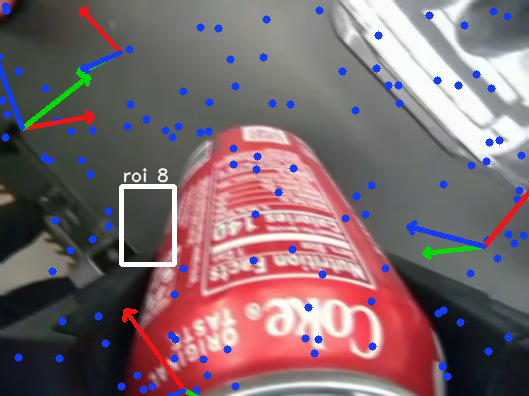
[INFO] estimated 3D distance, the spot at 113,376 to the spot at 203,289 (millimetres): 27
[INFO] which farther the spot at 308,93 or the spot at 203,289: spot at 308,93
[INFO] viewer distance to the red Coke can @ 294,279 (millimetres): 62
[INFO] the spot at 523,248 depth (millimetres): 247
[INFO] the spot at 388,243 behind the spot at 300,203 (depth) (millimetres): 173
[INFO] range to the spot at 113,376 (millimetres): 67
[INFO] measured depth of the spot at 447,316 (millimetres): 75
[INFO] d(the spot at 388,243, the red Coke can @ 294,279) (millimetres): 212
